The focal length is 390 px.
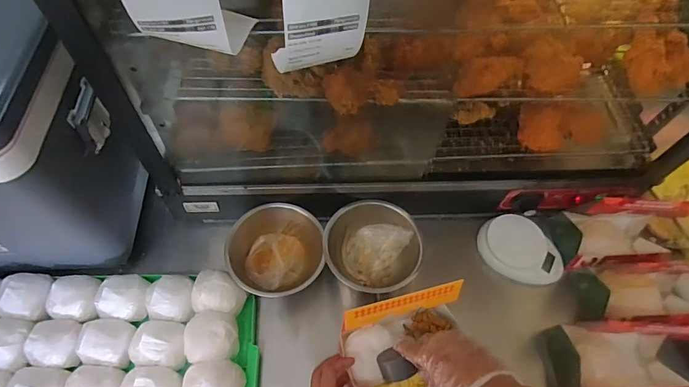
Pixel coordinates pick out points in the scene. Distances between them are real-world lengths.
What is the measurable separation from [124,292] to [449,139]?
651mm

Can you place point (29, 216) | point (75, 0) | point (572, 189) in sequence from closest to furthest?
point (75, 0)
point (29, 216)
point (572, 189)

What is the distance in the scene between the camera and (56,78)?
20.17 inches

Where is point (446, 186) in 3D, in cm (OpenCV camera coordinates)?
(18.8, -1.2, 75.0)

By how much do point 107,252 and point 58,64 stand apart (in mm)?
350

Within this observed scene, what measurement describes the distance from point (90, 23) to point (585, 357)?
80.9 cm

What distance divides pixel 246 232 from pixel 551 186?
57.2 cm

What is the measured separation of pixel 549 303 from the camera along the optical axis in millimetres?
805

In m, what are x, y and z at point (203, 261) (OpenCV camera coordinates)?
(-0.301, 0.147, 0.817)

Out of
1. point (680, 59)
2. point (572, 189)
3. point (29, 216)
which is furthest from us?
point (572, 189)

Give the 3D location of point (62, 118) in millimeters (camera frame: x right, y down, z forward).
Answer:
(-390, -103, 526)

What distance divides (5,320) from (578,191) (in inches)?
40.55

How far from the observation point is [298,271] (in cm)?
72.3

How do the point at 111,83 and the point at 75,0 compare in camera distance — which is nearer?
the point at 75,0

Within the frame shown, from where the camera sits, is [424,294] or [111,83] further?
[424,294]

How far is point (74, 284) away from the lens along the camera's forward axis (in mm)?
657

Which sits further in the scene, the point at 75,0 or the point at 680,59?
the point at 680,59

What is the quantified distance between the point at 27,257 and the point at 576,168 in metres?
0.975

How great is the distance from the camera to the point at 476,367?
18.23 inches

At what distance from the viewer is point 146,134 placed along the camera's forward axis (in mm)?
582

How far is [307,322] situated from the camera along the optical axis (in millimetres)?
760

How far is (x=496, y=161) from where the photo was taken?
0.745 meters

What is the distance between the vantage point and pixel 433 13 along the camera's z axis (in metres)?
0.520
